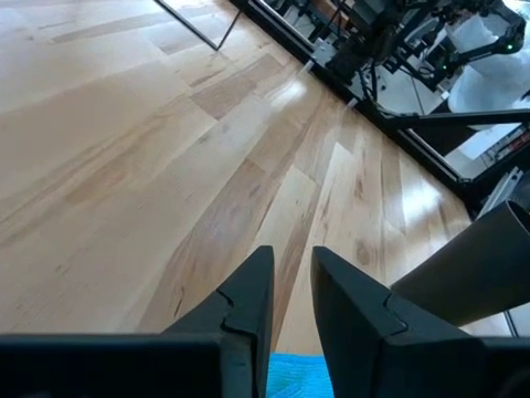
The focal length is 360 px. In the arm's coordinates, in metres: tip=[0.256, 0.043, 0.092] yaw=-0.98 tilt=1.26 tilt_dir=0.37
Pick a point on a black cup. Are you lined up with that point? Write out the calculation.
Black cup: at (484, 271)
Spot straight below the gripper: (154, 389)
Offset right in the image ≈ 0.215 m
Offset up in the image ≈ 0.106 m
Image right, in the arm's axes = (cos(yaw), sin(yaw)) = (cos(-0.98), sin(-0.98)) = (0.557, -0.830)
Image up, in the arm's axes = (-sin(yaw), cos(yaw)) = (0.830, 0.557)
Move = offset right × image right + offset up × image up = 0.215 × (0.557, -0.830) + 0.106 × (0.830, 0.557) = (0.208, -0.119) m
Target = tip + move = (0.256, 0.043) + (0.208, -0.119) = (0.464, -0.076) m
Length of the move = √(0.208² + (-0.119)²) = 0.240 m
Lined up (within 0.02 m)? 0.240 ≥ 0.02, so no
